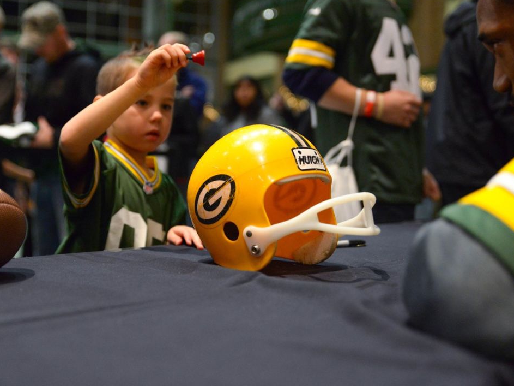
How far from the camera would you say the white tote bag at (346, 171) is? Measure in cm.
215.7
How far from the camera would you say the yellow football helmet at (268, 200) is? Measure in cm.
158.7
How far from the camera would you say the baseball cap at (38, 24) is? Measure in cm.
324.3
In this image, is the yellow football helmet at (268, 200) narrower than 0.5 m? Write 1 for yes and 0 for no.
1
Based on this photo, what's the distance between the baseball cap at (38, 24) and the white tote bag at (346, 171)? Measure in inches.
62.2
